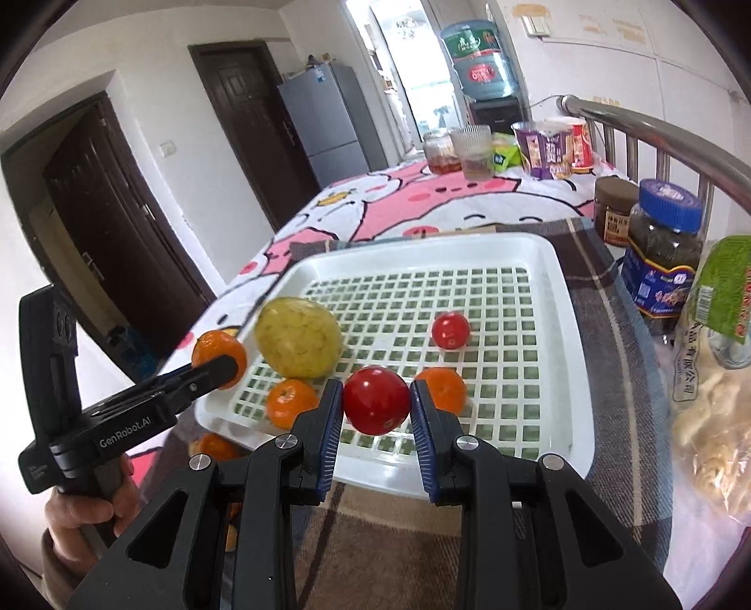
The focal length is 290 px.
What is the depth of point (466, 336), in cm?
21.2
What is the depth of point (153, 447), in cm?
25.7
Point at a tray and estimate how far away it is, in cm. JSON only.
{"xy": [522, 369], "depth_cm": 18.8}
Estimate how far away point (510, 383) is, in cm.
18.4
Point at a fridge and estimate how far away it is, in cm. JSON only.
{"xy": [324, 100], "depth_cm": 182.7}
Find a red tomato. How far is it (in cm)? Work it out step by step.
Position in the image: (376, 397)
Edge pixels: (358, 370), (393, 429)
Apparent size = √((393 - 358)² + (429 - 370)²) = 69 px
Real size ≈ 2.8 cm
Distance = focal length × real size / apparent size = 290 × 2.8 / 69 = 11.8 cm
